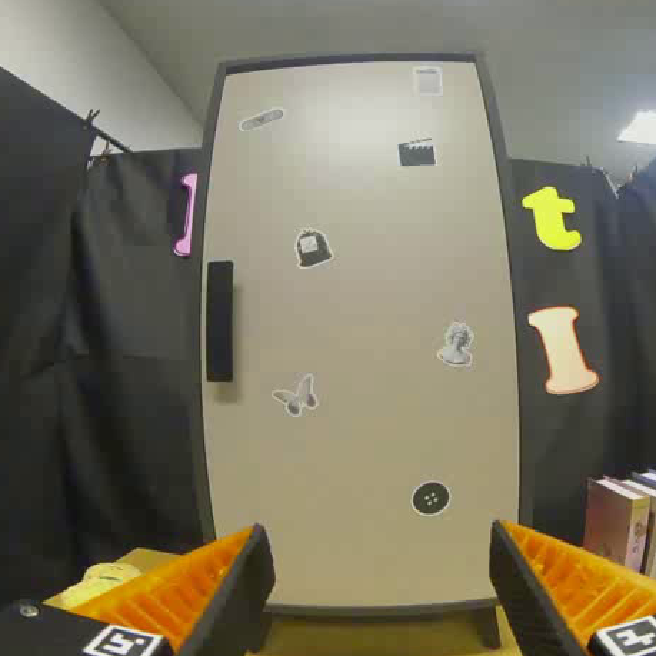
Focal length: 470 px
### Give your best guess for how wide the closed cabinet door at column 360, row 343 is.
329mm

